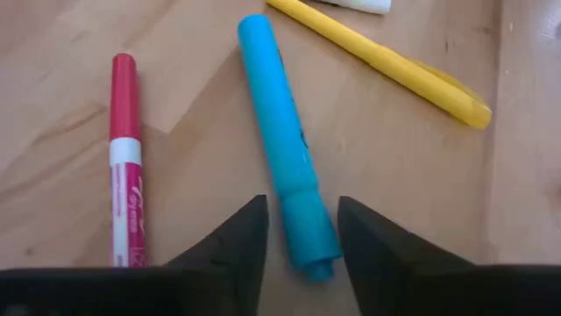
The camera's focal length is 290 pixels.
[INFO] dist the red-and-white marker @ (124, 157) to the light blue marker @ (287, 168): 6 centimeters.
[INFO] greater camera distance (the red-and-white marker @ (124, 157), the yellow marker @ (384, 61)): The yellow marker.
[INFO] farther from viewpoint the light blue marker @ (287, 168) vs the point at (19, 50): The point at (19, 50).
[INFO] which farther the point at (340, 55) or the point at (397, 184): The point at (340, 55).
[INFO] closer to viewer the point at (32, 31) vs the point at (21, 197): The point at (21, 197).
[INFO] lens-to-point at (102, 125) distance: 12 centimeters.
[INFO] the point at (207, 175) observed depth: 11 centimeters.
